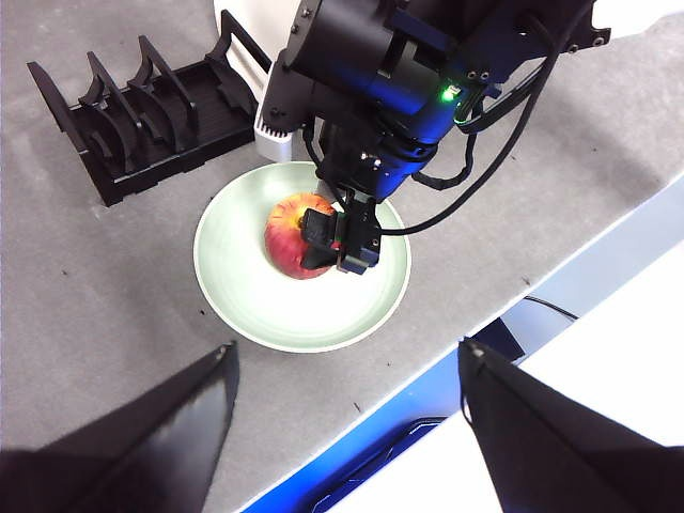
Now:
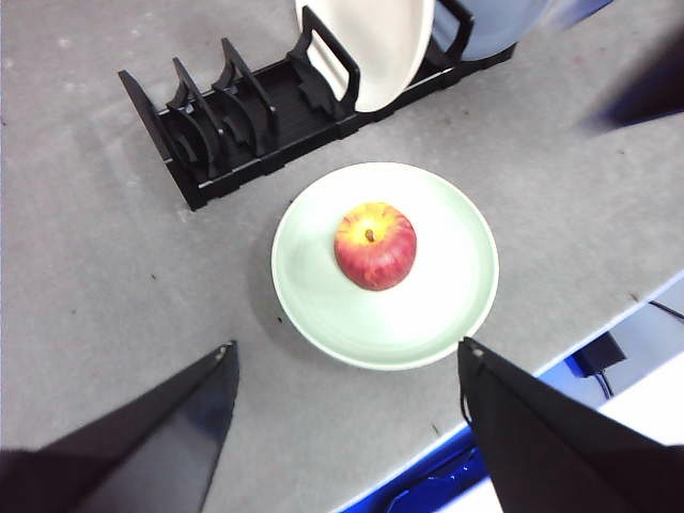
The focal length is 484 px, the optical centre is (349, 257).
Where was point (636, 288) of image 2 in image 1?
[528, 273]
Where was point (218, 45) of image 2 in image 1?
[133, 44]
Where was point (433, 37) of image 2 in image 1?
hidden
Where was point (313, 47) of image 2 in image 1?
[232, 51]
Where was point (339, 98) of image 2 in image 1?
[259, 100]
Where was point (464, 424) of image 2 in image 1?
[384, 401]
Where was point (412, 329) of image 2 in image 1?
[333, 316]
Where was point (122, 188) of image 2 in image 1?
[29, 183]
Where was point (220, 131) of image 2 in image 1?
[139, 125]
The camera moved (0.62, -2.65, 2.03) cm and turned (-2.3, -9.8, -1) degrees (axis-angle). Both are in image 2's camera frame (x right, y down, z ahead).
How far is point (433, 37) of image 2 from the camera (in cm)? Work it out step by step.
Match in image 1: hidden, so can't triangulate
Estimated depth ≈ 53.5 cm
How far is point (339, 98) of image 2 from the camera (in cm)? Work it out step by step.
Match in image 1: (259, 100)
Lens distortion: small
Corrected for the turn = (259, 100) rotated by (2.3, 9.8, 1) degrees = (345, 80)
Shift in y = 80 - 98 = -18 px
Pixels from centre = 80 - 257 = -177 px
Depth = (focal length × move down - pixels from centre × move ahead) / shift = (484 × (-2.65) - (-177) × 2.03) / (-18) = (-1282.6 - (-359.31)) / (-18) = -923.29 / (-18) = 51.3 cm
